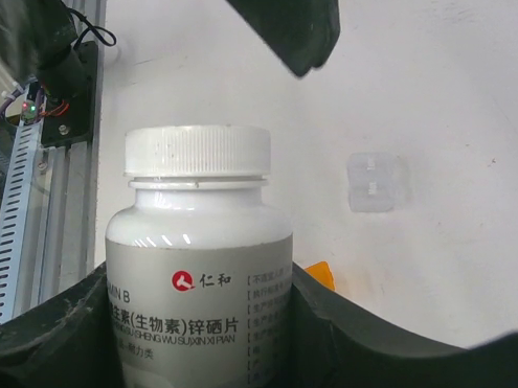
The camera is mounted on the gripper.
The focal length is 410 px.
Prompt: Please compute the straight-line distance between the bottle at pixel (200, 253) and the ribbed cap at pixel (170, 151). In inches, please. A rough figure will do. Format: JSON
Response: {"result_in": 1}

